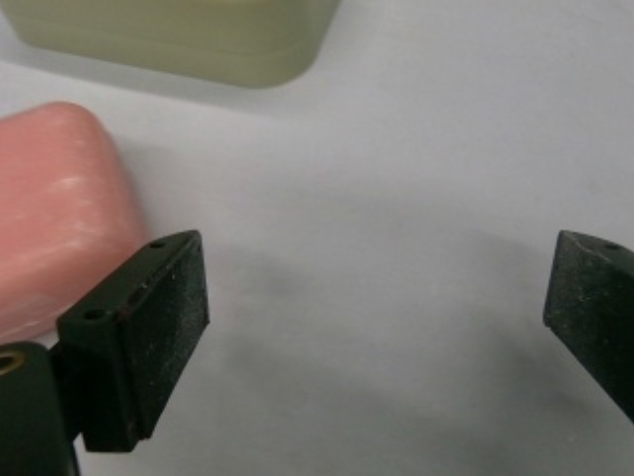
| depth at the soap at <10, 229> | 0.10m. |
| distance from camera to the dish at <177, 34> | 0.14m. |
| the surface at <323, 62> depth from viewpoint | 0.16m. |
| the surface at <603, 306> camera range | 0.07m. |
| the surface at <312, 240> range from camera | 0.12m. |
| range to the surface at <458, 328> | 0.11m. |
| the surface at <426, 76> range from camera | 0.15m. |
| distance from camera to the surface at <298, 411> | 0.10m. |
